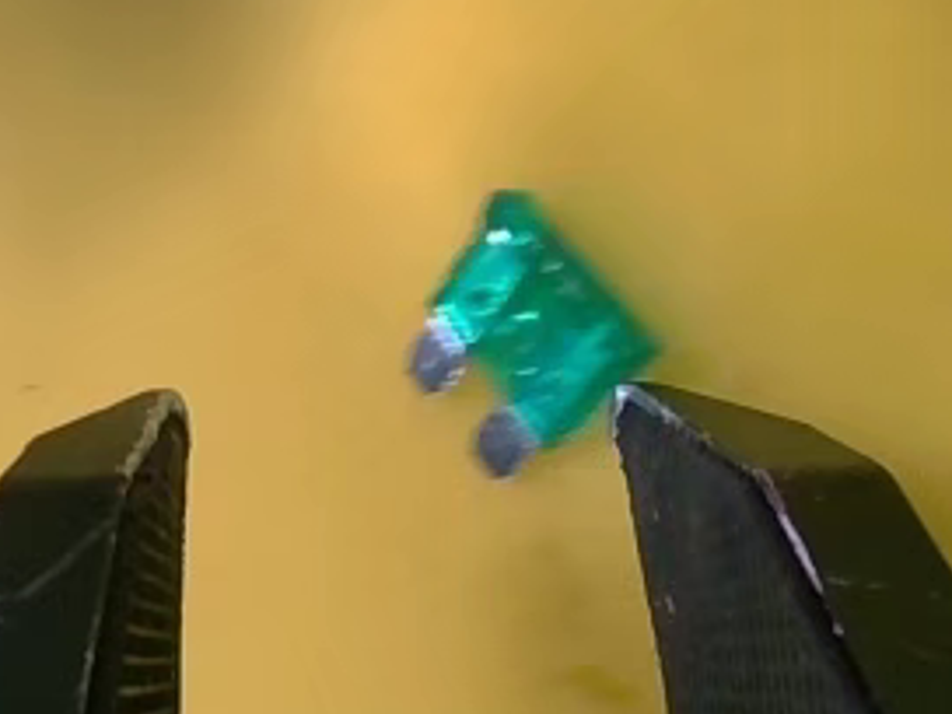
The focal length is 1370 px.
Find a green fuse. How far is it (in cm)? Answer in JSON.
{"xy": [519, 309], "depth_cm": 11.5}
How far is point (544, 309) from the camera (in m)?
0.113
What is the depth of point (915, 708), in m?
0.062
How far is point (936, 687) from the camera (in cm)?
6.3
